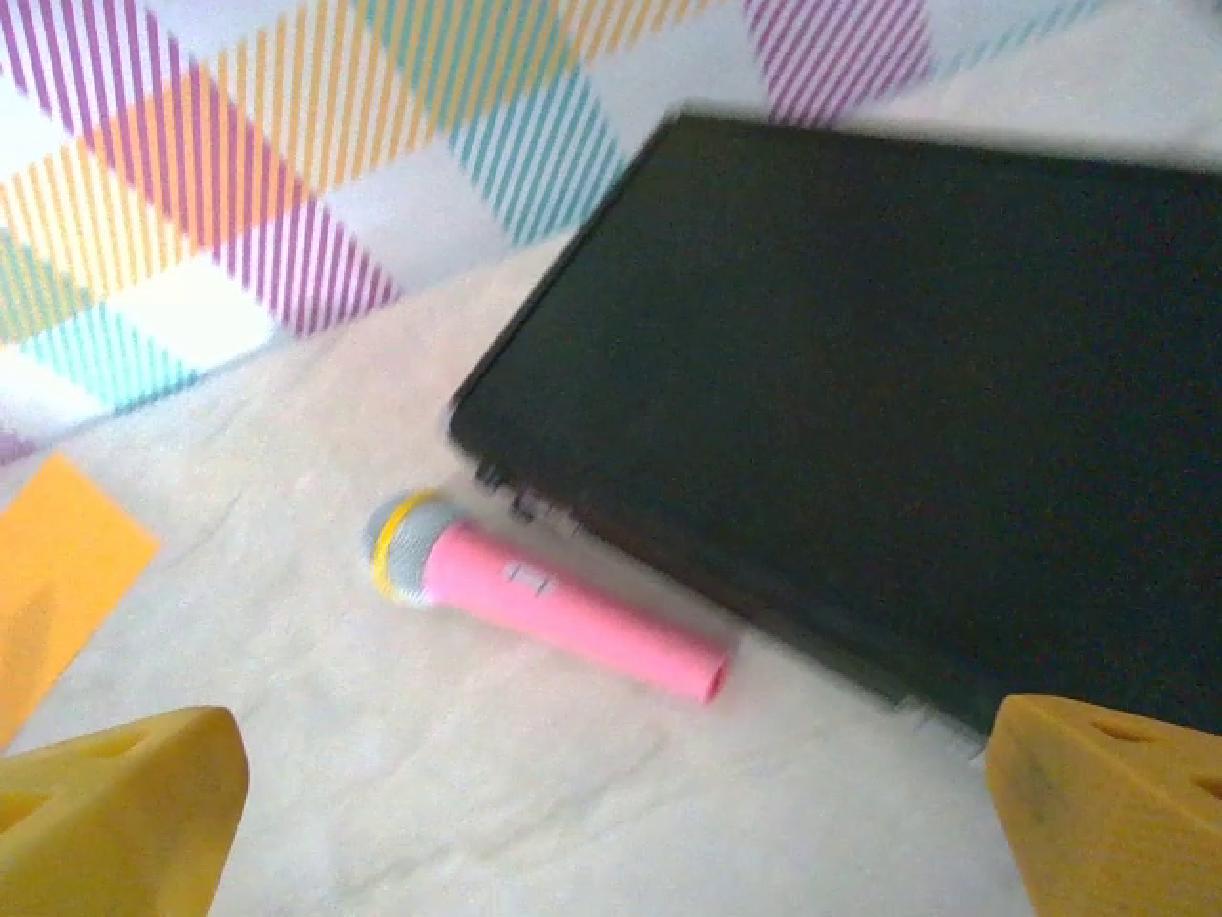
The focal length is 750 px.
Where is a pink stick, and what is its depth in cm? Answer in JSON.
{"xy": [554, 598], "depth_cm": 30.3}
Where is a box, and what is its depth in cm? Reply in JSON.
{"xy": [896, 384], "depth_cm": 24.4}
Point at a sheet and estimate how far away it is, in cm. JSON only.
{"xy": [48, 574], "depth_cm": 49.8}
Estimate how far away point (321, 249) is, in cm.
47.7
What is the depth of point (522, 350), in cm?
31.9
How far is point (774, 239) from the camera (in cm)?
29.6
